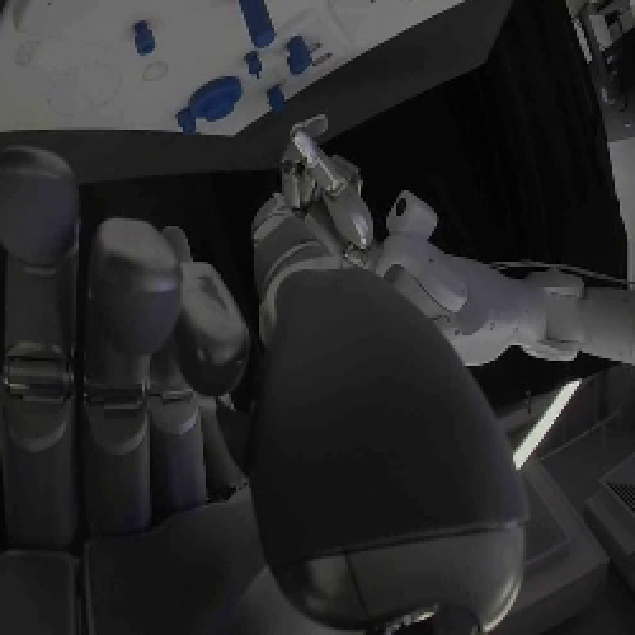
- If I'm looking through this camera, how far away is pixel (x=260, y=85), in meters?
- 0.364 m.
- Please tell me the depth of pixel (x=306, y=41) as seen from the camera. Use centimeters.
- Pixel (x=306, y=41) sits about 29.8 cm away.
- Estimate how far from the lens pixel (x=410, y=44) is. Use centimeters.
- The camera is 42.4 cm from pixel (x=410, y=44).
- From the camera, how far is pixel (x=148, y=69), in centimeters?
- Its depth is about 22.9 cm.
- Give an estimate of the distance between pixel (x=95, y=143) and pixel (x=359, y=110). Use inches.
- My estimate is 20.6 in.
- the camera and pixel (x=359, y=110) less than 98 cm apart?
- yes
